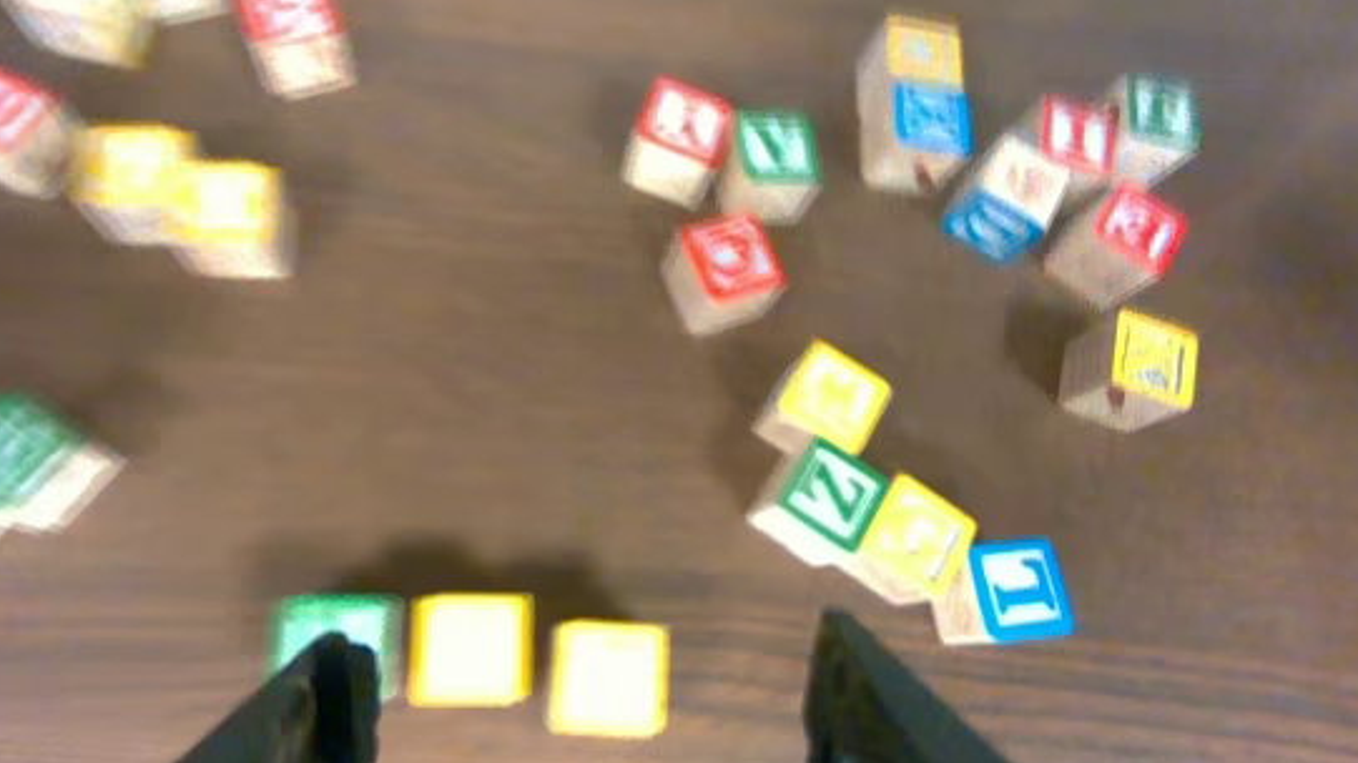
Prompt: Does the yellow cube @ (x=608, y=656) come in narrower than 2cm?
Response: no

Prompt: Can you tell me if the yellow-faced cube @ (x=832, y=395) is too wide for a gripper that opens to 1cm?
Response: yes

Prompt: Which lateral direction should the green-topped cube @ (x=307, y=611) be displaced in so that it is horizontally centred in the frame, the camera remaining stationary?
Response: right

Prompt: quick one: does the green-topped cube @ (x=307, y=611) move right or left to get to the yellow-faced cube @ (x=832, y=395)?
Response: right

